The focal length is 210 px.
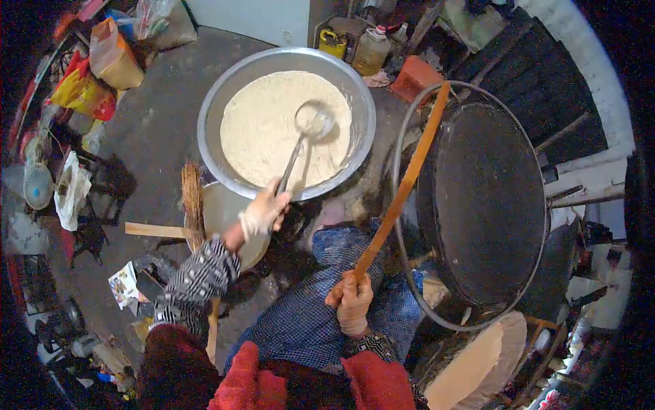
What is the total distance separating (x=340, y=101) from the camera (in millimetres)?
683

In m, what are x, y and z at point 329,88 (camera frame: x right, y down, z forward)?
(0.031, -0.415, 0.681)

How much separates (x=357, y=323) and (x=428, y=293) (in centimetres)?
78.0

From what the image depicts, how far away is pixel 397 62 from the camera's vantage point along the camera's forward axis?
0.930 metres

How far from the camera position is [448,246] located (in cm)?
41.3

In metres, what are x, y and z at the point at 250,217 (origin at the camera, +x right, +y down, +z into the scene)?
(-0.132, 0.026, 0.375)

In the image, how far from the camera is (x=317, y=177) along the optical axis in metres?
0.638

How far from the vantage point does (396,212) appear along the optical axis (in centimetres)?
34.5

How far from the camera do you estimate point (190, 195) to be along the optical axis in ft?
1.598

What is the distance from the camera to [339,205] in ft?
3.022

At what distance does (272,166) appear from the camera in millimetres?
640

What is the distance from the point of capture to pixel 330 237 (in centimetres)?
60.1

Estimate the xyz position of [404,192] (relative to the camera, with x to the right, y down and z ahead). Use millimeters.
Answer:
(141, -19, 337)
